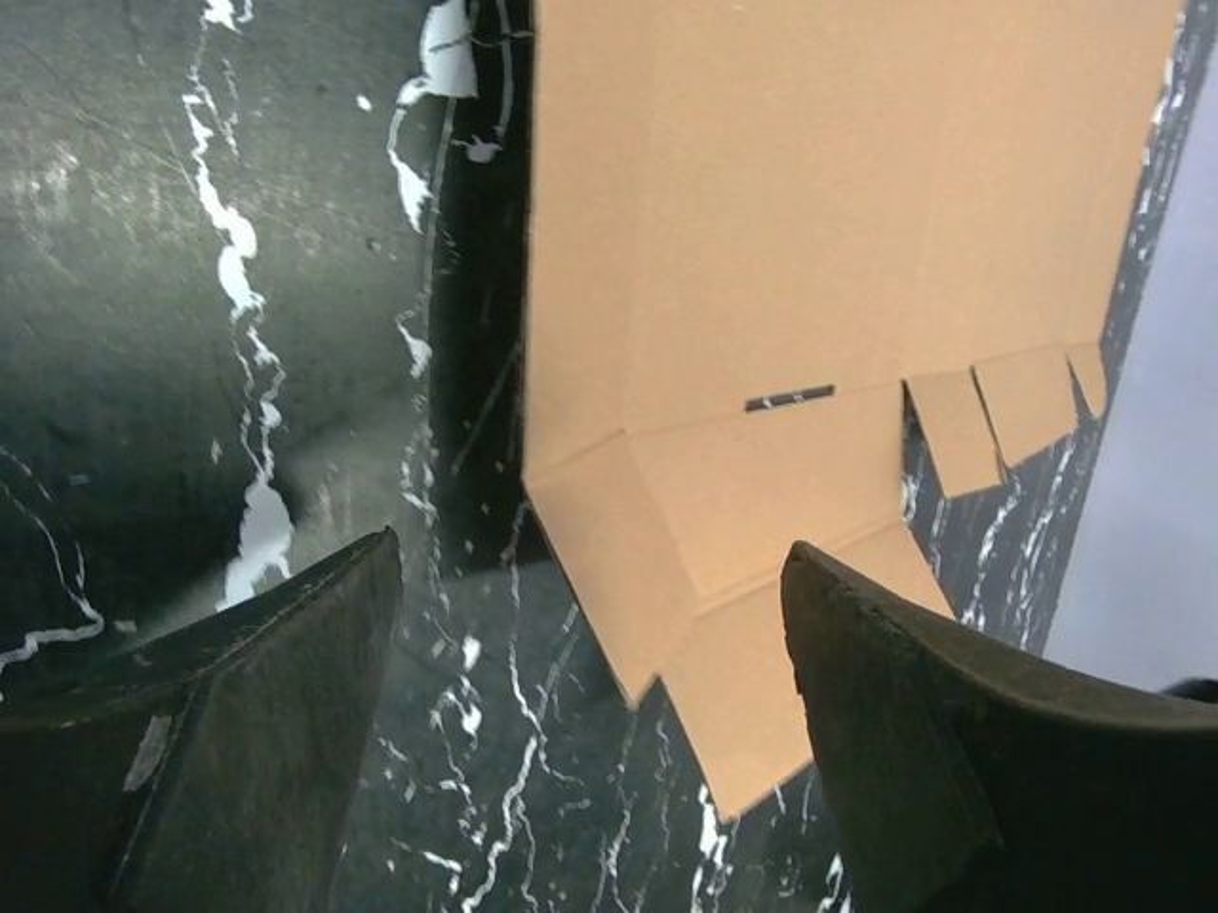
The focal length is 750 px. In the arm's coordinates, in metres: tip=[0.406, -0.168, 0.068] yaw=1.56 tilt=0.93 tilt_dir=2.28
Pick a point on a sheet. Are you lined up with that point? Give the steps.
Sheet: pixel (819, 246)
Spot straight below the gripper: (446, 494)
Offset right in the picture ≈ 0.158 m
Offset up in the picture ≈ 0.055 m
Picture right, in the arm's axes = (cos(yaw), sin(yaw)) = (cos(1.56), sin(1.56)) = (0.011, 1.000)
Picture up, in the arm's axes = (-sin(yaw), cos(yaw)) = (-1.000, 0.011)
Move = offset right × picture right + offset up × picture up = 0.158 × (0.011, 1.000) + 0.055 × (-1.000, 0.011) = (-0.053, 0.159) m
New position = tip + move = (0.406, -0.168) + (-0.053, 0.159) = (0.353, -0.009) m
Length of the move = √((-0.053)² + 0.159²) = 0.168 m
Lined up (within 0.02 m)? 0.168 ≥ 0.02, so no
